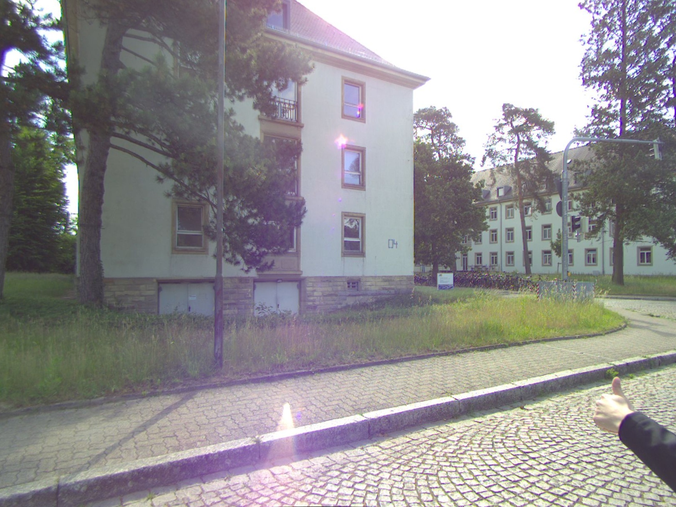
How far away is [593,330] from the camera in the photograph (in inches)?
376

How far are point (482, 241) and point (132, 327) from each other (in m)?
67.6

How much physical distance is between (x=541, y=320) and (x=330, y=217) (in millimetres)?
13232

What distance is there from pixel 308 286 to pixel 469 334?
13240 millimetres

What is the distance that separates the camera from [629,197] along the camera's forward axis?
88.4ft

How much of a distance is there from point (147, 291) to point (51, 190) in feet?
118

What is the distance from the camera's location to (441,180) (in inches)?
1442

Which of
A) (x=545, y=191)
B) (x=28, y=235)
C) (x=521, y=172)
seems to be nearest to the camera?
(x=28, y=235)

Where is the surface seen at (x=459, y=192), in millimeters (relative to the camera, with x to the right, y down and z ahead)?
(10142, -4916, 35130)

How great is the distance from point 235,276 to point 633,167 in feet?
82.2

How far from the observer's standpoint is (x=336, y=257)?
2154 centimetres

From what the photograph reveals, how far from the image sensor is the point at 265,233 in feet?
36.9

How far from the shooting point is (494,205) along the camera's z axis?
66.9m

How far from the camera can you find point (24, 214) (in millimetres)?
42458

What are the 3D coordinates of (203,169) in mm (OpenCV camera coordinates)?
(-2635, -1586, 8095)

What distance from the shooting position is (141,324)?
8382 mm

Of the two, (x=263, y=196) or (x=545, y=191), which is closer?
(x=263, y=196)

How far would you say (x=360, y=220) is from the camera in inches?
881

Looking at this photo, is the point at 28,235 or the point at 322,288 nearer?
the point at 322,288

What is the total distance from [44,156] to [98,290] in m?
40.8

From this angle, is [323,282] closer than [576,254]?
Yes

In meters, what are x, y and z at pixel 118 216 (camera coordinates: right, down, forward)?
(-8.70, -1.42, 16.22)

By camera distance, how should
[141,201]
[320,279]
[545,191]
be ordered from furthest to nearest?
[545,191]
[320,279]
[141,201]
